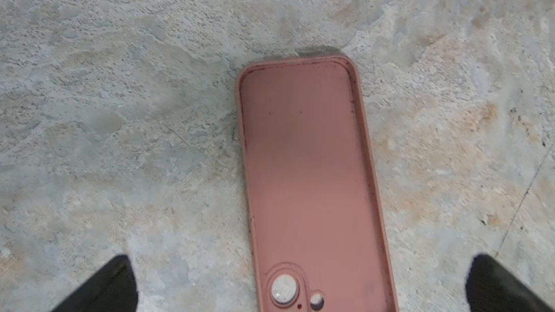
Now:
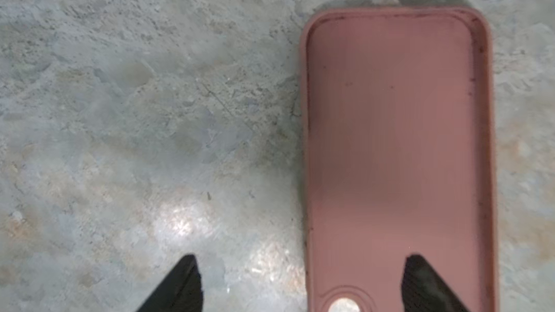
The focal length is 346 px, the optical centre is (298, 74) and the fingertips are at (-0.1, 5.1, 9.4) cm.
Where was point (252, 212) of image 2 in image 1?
[207, 218]
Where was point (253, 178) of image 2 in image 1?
[206, 191]
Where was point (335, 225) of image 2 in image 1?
[270, 216]
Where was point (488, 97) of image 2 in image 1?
[363, 112]
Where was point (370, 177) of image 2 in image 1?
[292, 177]
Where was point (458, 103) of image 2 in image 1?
[345, 119]
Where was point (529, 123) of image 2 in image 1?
[392, 127]
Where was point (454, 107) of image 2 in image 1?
[343, 121]
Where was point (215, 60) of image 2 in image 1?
[173, 106]
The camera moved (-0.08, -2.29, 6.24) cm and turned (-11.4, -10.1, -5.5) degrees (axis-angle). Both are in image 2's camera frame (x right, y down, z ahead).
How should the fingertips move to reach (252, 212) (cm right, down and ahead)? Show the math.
Same point in image 1: (207, 218)
Lens distortion: small
With the camera's turn undone = (207, 218) rotated by (11.4, 10.1, 5.5) degrees = (264, 134)
Shift in y = 134 - 212 = -78 px
Pixels from centre = 134 - 74 = 60 px
Depth = (focal length × move down - pixels from centre × move ahead) / shift = (346 × (-2.29) - 60 × 6.24) / (-78) = (-792.34 - 374.4) / (-78) = -1166.74 / (-78) = 15.0 cm
Right of the camera ≈ -2.0 cm
Down from the camera ≈ 5.6 cm
Offset = (right, down, depth) - fingertips = (-2.0, 5.6, 15.0) - (-0.1, 5.1, 9.4) = (-1.9, 0.5, 5.6) cm
Would the fingertips close on that exact spot? no
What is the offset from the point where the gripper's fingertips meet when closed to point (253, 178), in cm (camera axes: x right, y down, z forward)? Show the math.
Same point in image 1: (206, 191)
Lens distortion: small
With the camera's turn undone = (206, 191) rotated by (11.4, 10.1, 5.5) degrees = (265, 110)
Shift in y = 110 - 178 = -68 px
Pixels from centre = 110 - 74 = 36 px
Depth = (focal length × move down - pixels from centre × move ahead) / shift = (346 × (-2.29) - 36 × 6.24) / (-68) = (-792.34 - 224.64) / (-68) = -1016.98 / (-68) = 15.0 cm
Right of the camera ≈ -2.0 cm
Down from the camera ≈ 4.2 cm
Offset = (right, down, depth) - fingertips = (-2.0, 4.2, 15.0) - (-0.1, 5.1, 9.4) = (-1.9, -0.9, 5.6) cm
Would the fingertips close on that exact spot? no
